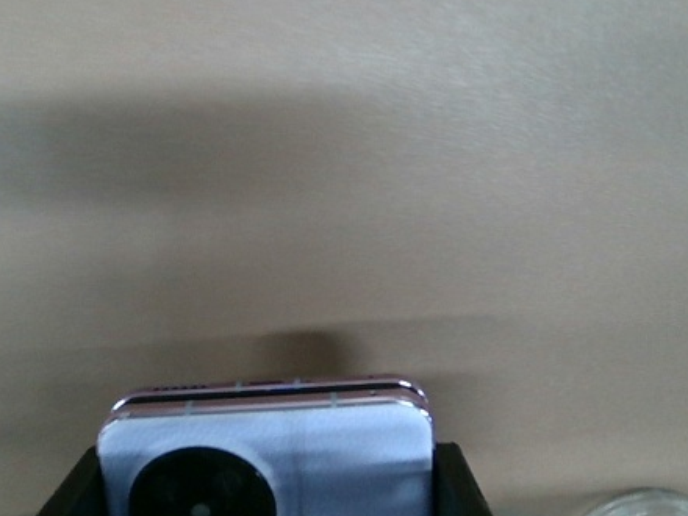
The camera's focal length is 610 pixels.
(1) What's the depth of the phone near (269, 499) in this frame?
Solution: That's 13.1 centimeters.
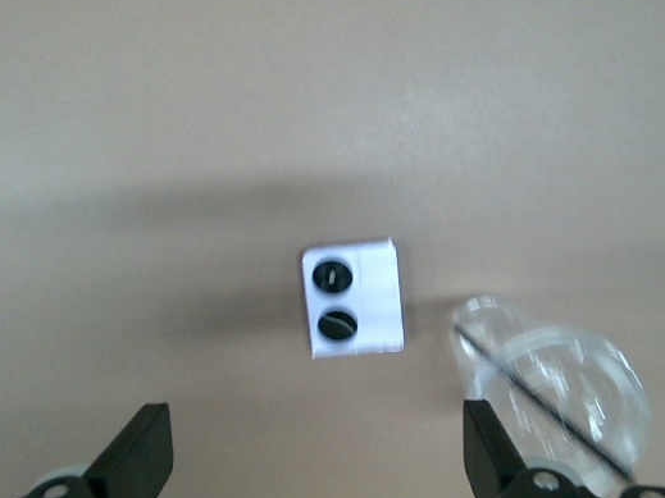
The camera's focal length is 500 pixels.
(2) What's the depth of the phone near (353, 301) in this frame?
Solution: That's 39.5 centimeters.
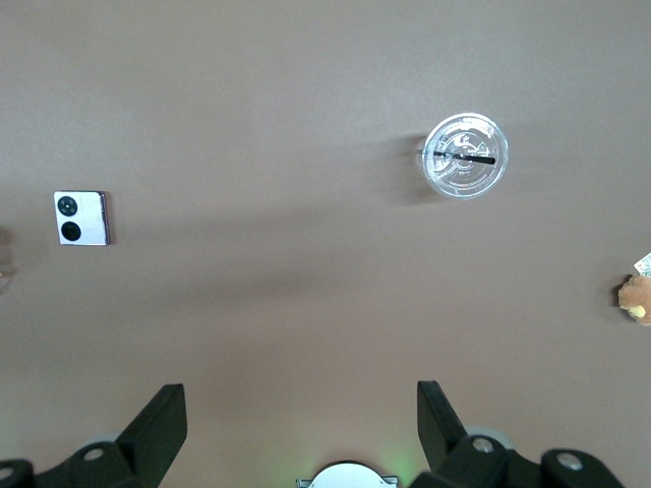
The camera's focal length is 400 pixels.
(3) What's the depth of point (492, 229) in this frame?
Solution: That's 60.3 centimeters.
